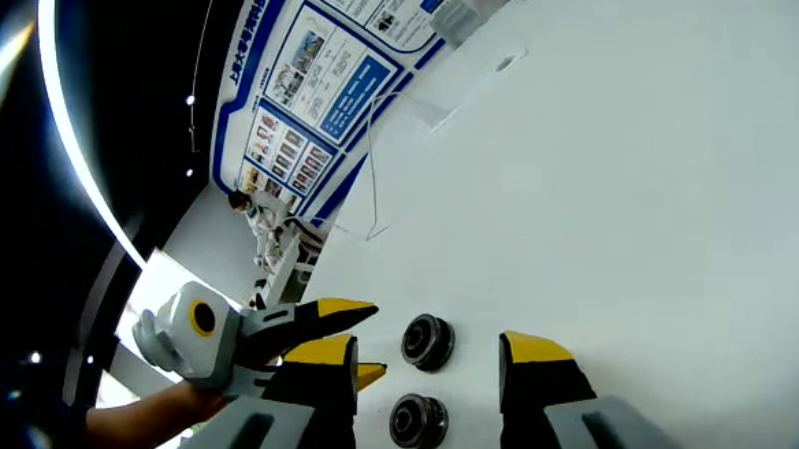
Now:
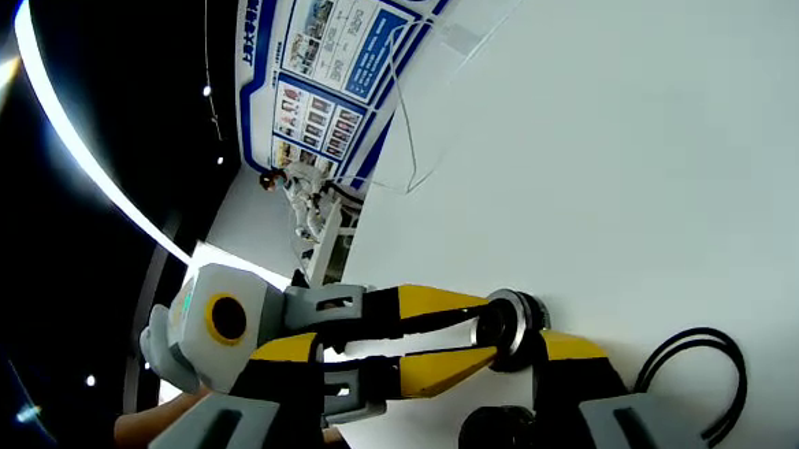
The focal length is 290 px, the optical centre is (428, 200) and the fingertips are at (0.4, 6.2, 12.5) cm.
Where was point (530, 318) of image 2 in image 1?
[442, 333]
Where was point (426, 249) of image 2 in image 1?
[378, 289]
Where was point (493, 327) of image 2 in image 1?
[415, 339]
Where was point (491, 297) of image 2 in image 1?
[417, 318]
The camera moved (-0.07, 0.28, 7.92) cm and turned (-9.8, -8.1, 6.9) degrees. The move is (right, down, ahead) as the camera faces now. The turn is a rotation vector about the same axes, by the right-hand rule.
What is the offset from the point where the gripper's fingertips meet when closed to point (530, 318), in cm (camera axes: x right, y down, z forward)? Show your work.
Same point in image 1: (442, 333)
Lens distortion: large, but it has little effect on this depth
Corrected for the turn = (442, 333) rotated by (9.8, 8.1, -6.9) degrees = (494, 274)
Shift in y = 274 − 318 = -44 px
Pixels from centre = 274 − 200 = 74 px
Depth = (focal length × move down − pixels from centre × move ahead) / shift = (290 × 0.28 − 74 × 7.92) / (-44) = (81.2 − 586.08) / (-44) = -504.88 / (-44) = 11.5 cm
Right of the camera ≈ 4.5 cm
Down from the camera ≈ 5.2 cm
From the fingertips = (right, down, depth) − fingertips = (4.5, 5.2, 11.5) − (0.4, 6.2, 12.5) = (4.1, -1.0, -1.0) cm
Between the fingers? maybe
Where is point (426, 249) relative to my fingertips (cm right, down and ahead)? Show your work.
Same point in image 1: (378, 289)
Lens distortion: too large to triangulate
Depth by eye ≈ 30.4 cm
Right of the camera = (x − centre x) × depth / focal length = (426 − 428) × 30.4 / 290 = -0.2 cm
Down from the camera = (y − centre y) × depth / focal length = (249 − 200) × 30.4 / 290 = 5.1 cm
From the fingertips = (right, down, depth) − fingertips = (-0.2, 5.1, 30.4) − (0.4, 6.2, 12.5) = (-0.6, -1.1, 17.9) cm
Between the fingers? no
